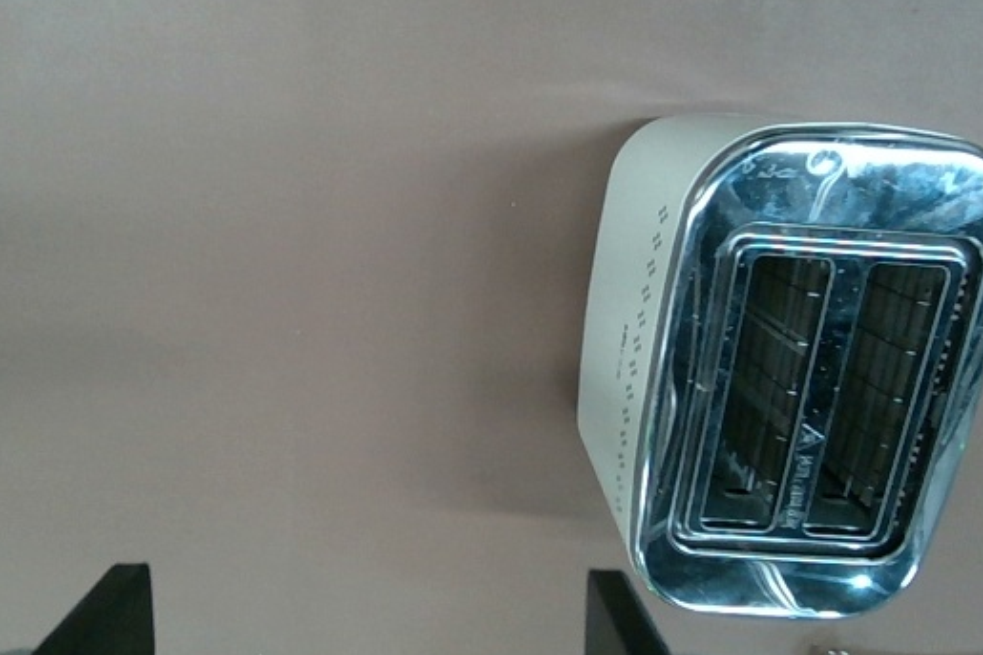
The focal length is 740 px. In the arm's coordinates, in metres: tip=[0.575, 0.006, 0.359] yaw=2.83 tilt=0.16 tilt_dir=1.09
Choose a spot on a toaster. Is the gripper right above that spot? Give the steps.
Toaster: pixel (798, 283)
Spot straight below the gripper: (417, 263)
Offset right in the image ≈ 0.186 m
Offset up in the image ≈ 0.021 m (as if seen from straight overhead; perspective puts the point's pixel below the landing spot)
Image right, in the arm's axes = (cos(yaw), sin(yaw)) = (cos(2.83), sin(2.83)) = (-0.952, 0.307)
Image up, in the arm's axes = (-sin(yaw), cos(yaw)) = (-0.307, -0.952)
Move = offset right · image right + offset up · image up = 0.186 · (-0.952, 0.307) + 0.021 · (-0.307, -0.952) = (-0.184, 0.037) m
New position = tip + move = (0.575, 0.006) + (-0.184, 0.037) = (0.391, 0.043) m
Length of the move = √((-0.184)² + 0.037²) = 0.188 m
Lined up (within 0.02 m)? 0.188 ≥ 0.02, so no
